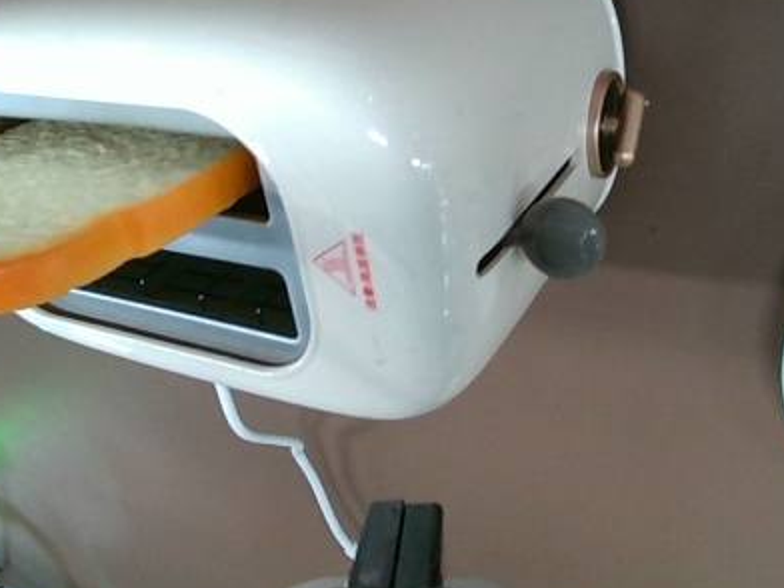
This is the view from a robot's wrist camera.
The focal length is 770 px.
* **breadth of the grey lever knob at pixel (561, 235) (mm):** 23
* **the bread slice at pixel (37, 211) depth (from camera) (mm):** 203
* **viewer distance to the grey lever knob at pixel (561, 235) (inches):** 8.2
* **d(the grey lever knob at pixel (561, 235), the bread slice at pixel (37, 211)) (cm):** 14.0
